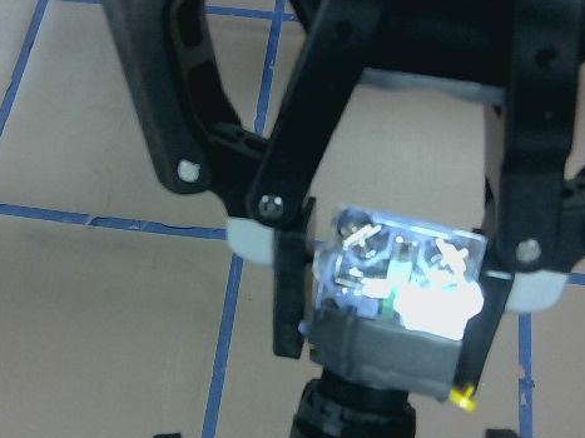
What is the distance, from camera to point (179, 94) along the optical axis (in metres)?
0.120

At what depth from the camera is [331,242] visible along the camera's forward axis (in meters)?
0.130

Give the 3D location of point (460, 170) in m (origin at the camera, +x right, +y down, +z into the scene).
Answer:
(0.149, -0.043, 0.521)

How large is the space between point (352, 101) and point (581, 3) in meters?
0.458

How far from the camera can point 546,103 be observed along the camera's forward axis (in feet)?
0.342

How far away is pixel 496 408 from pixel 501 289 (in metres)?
0.357

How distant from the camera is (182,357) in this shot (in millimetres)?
455

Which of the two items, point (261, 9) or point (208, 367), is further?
point (261, 9)

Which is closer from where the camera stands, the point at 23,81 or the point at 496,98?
the point at 496,98

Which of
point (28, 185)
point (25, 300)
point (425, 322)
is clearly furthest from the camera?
point (28, 185)

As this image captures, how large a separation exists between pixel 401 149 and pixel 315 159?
1.390ft

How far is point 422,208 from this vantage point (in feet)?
1.662

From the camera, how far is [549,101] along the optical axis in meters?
0.104

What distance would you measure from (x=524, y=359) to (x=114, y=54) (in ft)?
1.509

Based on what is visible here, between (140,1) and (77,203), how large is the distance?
0.427 metres

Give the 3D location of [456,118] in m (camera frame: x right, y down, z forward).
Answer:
(0.151, -0.093, 0.542)

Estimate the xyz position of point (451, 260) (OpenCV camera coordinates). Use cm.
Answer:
(3.5, 0.9, 12.6)

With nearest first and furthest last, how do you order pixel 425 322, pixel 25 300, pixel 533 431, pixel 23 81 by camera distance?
pixel 425 322 < pixel 533 431 < pixel 25 300 < pixel 23 81

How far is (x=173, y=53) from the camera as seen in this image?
11.7 cm

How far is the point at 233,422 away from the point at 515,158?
37.6cm

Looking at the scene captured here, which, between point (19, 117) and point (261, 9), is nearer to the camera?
point (19, 117)

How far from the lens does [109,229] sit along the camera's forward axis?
497mm

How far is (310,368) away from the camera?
1.484 feet
